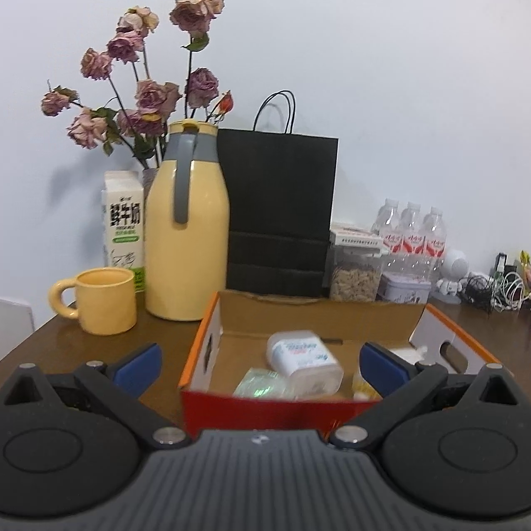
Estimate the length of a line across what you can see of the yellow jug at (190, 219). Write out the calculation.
Real size ≈ 13.1 cm
Edges: (145, 218), (229, 221)
Size in the image = √((229 − 145)² + (221 − 218)²) = 84 px
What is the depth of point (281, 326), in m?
0.441
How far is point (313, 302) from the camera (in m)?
0.431
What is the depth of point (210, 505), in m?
0.039
